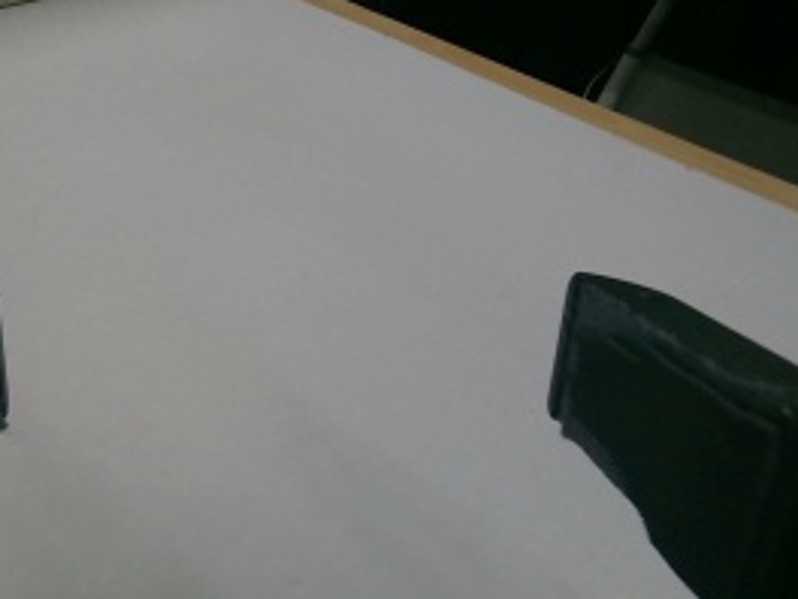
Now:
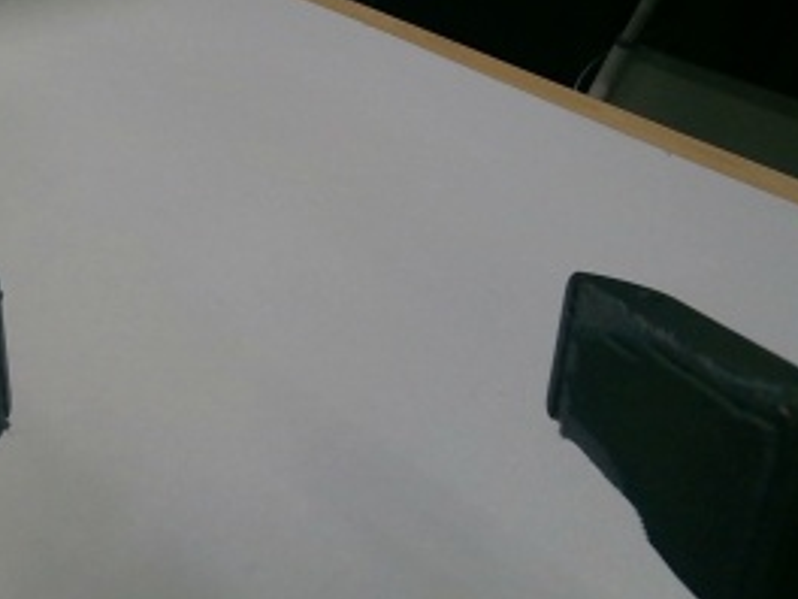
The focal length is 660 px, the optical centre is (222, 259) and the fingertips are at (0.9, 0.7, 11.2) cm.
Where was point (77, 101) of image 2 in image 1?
[103, 111]
